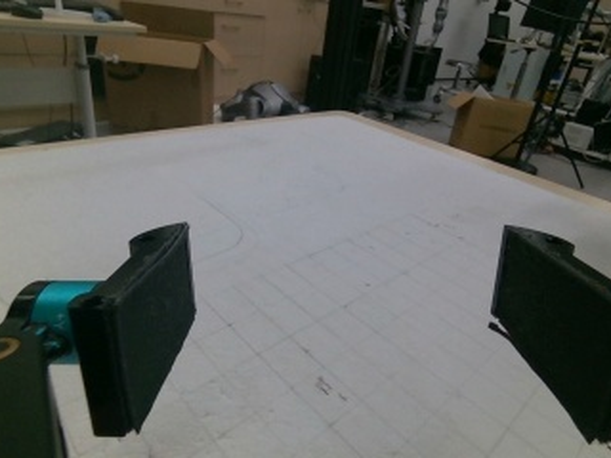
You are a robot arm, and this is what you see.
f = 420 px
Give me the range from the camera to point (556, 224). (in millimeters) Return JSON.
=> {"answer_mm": 369}
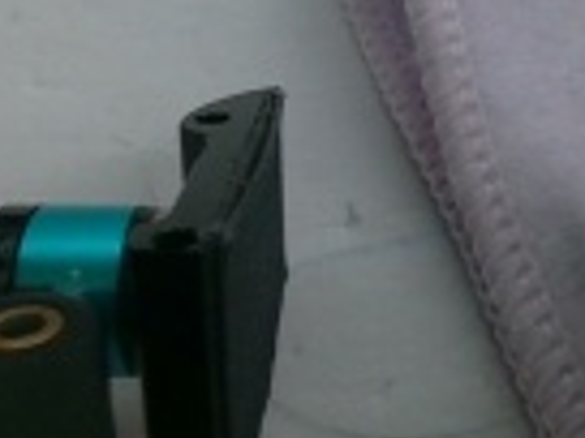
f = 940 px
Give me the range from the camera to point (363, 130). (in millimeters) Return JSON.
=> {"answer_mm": 121}
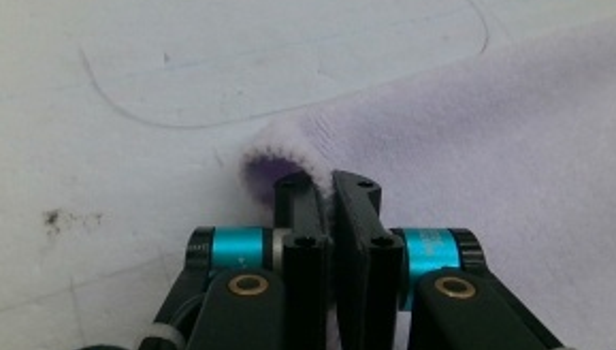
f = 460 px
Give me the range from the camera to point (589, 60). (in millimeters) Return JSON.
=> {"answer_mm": 180}
